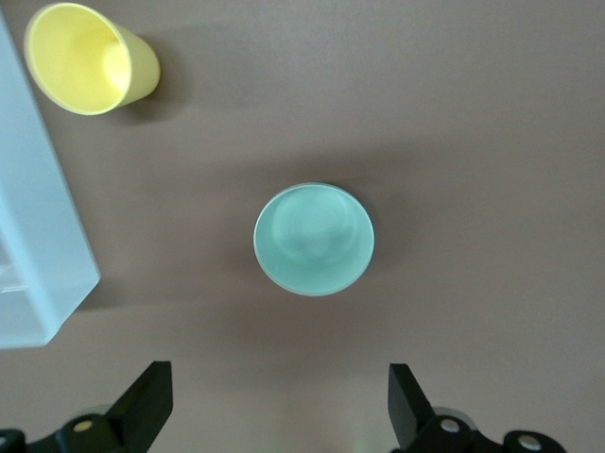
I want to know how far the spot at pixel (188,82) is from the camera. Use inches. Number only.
13.8
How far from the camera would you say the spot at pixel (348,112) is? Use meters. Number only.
0.356
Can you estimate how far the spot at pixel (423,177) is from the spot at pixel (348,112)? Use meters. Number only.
0.103
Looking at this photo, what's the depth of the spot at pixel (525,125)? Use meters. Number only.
0.355
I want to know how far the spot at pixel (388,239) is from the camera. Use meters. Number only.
0.408
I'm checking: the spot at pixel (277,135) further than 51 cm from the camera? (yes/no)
no
